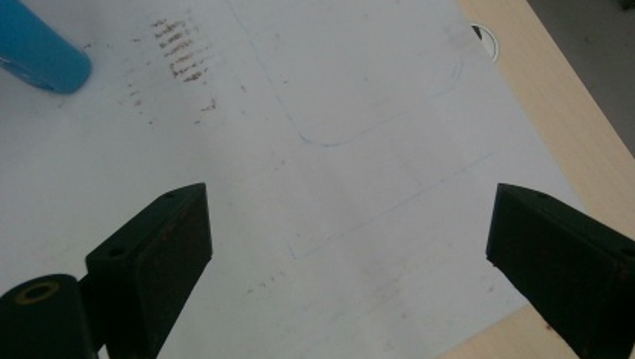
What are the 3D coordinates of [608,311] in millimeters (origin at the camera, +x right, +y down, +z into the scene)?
(54, 25, 61)

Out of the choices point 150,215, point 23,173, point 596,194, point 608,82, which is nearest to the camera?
point 150,215

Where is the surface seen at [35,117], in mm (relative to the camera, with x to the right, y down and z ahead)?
(-251, -55, 292)

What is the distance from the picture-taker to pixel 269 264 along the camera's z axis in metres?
0.28

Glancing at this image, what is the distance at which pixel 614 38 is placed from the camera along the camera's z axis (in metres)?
1.12

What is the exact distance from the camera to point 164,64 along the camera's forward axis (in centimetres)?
30.4

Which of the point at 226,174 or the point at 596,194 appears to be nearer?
the point at 226,174

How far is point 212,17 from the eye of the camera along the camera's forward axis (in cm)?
31.5

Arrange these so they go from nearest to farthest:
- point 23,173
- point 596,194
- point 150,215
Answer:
1. point 150,215
2. point 23,173
3. point 596,194

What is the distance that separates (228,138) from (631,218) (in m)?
0.39

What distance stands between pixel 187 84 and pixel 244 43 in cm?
6.6

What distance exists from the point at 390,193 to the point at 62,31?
339 millimetres

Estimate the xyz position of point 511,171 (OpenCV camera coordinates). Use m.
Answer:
(0.179, -0.007, 0.302)

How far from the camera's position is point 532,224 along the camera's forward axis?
0.08m

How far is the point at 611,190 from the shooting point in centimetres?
32.3

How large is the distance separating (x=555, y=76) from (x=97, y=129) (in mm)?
453

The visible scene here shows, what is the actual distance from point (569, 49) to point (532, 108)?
106.1 cm

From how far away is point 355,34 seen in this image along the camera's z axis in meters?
0.32

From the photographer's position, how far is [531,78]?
0.34 metres

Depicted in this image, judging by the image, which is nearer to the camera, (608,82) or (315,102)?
(315,102)

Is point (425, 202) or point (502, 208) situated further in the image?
point (425, 202)

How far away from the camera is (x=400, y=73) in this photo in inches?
12.34

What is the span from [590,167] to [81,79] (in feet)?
1.61
